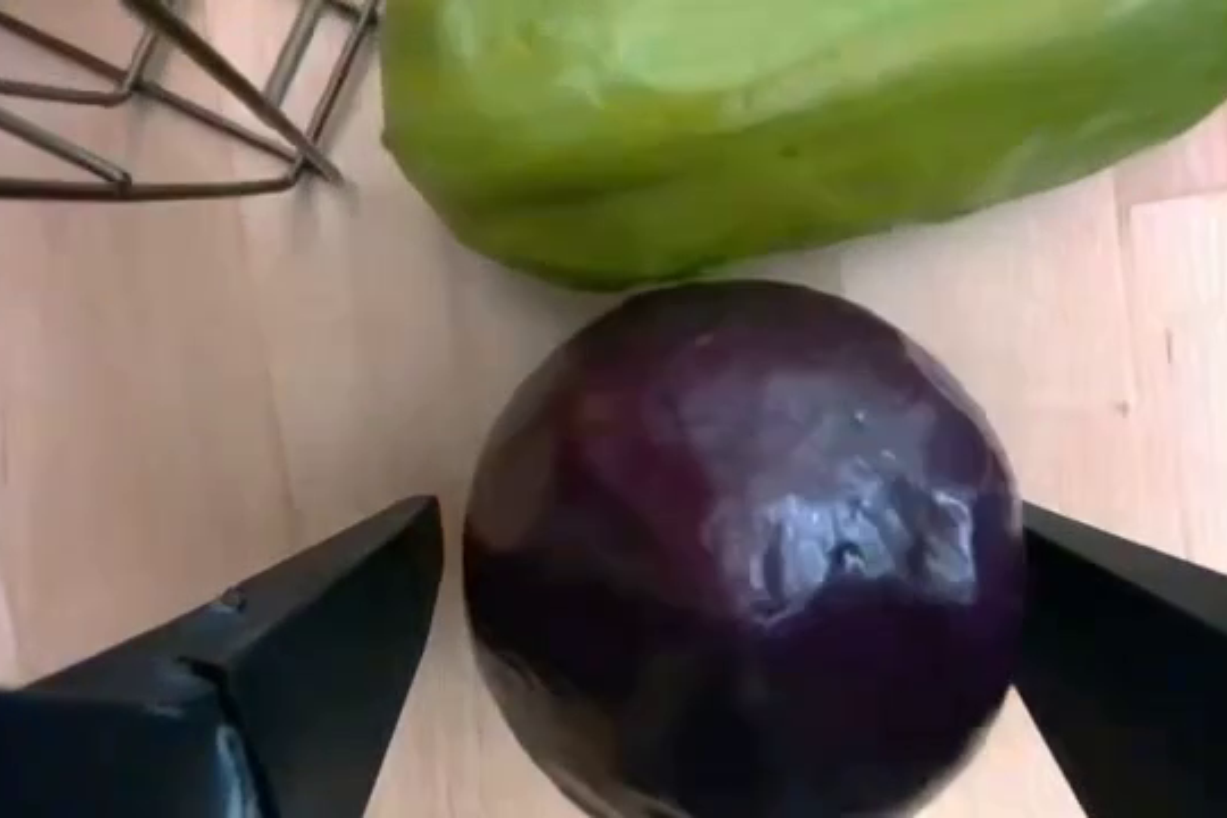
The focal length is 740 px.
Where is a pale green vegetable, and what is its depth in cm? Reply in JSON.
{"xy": [639, 139], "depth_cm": 7.8}
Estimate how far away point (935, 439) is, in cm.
7.5
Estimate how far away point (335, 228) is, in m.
0.119
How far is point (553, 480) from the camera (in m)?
0.079
